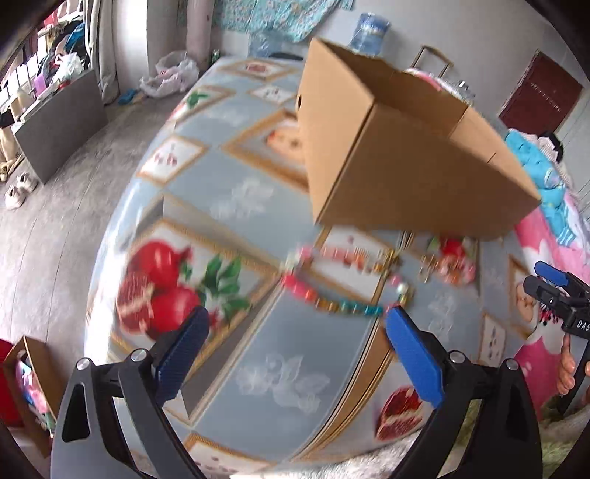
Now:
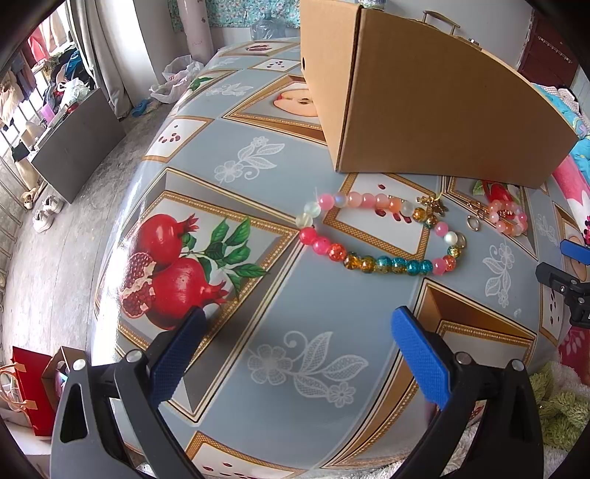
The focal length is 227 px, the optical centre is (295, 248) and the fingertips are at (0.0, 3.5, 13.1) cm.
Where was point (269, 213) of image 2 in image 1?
[257, 253]
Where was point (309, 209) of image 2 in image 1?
[290, 256]
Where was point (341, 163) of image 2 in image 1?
[321, 218]
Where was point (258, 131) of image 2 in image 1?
[250, 170]
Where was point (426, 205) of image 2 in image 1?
[385, 260]
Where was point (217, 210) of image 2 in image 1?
[211, 243]
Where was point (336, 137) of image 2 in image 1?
[320, 198]
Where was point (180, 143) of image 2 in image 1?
[177, 168]
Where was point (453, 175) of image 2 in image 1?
[414, 231]
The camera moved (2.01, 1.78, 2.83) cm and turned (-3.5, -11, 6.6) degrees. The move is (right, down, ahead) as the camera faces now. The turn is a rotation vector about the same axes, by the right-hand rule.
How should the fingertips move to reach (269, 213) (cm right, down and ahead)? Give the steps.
Match in image 1: (257, 253)
Lens distortion: small
Corrected for the turn = (257, 253) rotated by (3.5, 11, -6.6) degrees = (301, 241)
Shift in x = 301 - 269 = 32 px
Pixels from centre = 301 - 295 = 6 px
Depth = (focal length * move right - pixels from centre * move ahead) / shift = (227 * 2.01 - 6 * 2.83) / 32 = (456.27 - 16.98) / 32 = 439.29 / 32 = 13.7 cm
Right of the camera = (x - centre x) * depth / focal length = (269 - 295) * 13.7 / 227 = -1.6 cm
Down from the camera = (y - centre y) * depth / focal length = (213 - 248) * 13.7 / 227 = -2.1 cm
Offset = (right, down, depth) - fingertips = (-1.6, -2.1, 13.7) - (0.0, 3.5, 13.1) = (-1.6, -5.6, 0.6) cm
Is that point where the fingertips would close? no
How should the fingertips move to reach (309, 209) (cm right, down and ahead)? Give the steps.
Match in image 1: (290, 256)
Lens distortion: small
Corrected for the turn = (290, 256) rotated by (3.5, 11, -6.6) degrees = (334, 240)
Shift in y = 240 - 209 = 31 px
Pixels from centre = 240 - 248 = -8 px
Depth = (focal length * move down - pixels from centre * move ahead) / shift = (227 * 1.78 - (-8) * 2.83) / 31 = (404.06 - (-22.64)) / 31 = 426.7 / 31 = 13.8 cm
Right of the camera = (x - centre x) * depth / focal length = (309 - 295) * 13.8 / 227 = 0.9 cm
Down from the camera = (y - centre y) * depth / focal length = (209 - 248) * 13.8 / 227 = -2.4 cm
Offset = (right, down, depth) - fingertips = (0.9, -2.4, 13.8) - (0.0, 3.5, 13.1) = (0.9, -5.9, 0.7) cm
Is that point where the fingertips would close? no
